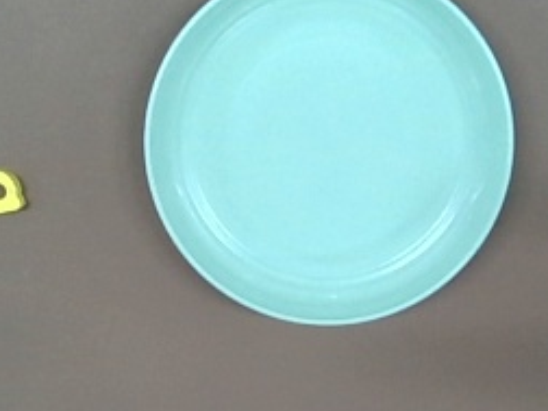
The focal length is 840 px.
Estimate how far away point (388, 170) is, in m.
0.477
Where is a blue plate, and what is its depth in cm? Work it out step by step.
Pixel: (329, 138)
Edge pixels: (146, 141), (512, 141)
Size in the image = 512 - 146 = 366 px
Real size ≈ 19.7 cm
Depth = focal length * real size / size in the image = 840 * 19.7 / 366 = 45.2 cm
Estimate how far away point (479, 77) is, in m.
0.444
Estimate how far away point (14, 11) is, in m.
0.458
